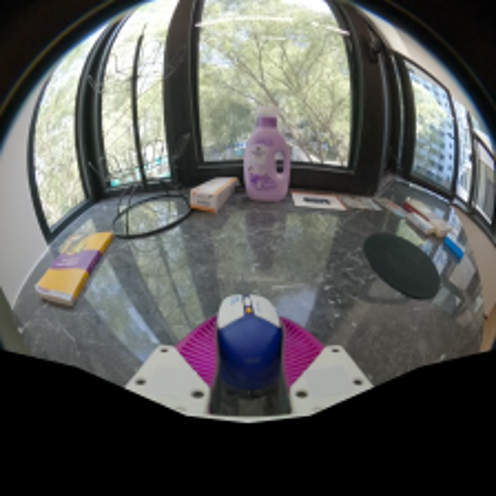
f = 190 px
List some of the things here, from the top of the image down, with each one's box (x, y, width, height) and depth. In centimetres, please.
- purple detergent bottle: [244, 106, 46, 96]; 50.4 cm
- black wire basket: [89, 133, 104, 106]; 65.1 cm
- white and orange box: [190, 177, 49, 36]; 46.7 cm

